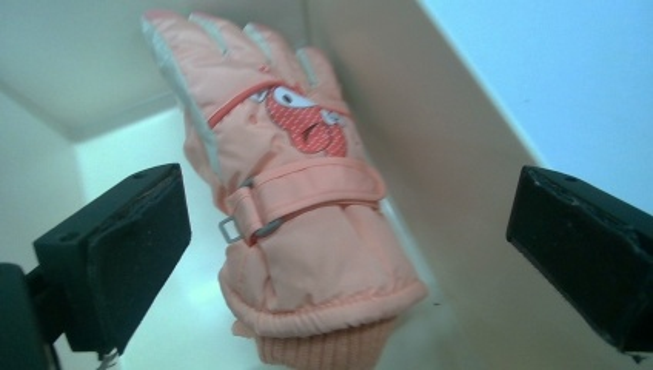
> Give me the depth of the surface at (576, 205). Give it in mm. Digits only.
72
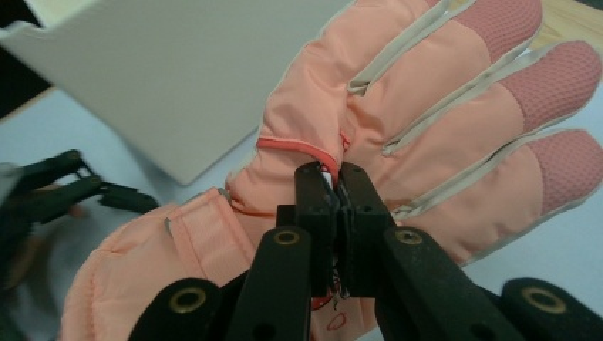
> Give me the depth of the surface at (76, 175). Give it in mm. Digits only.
217
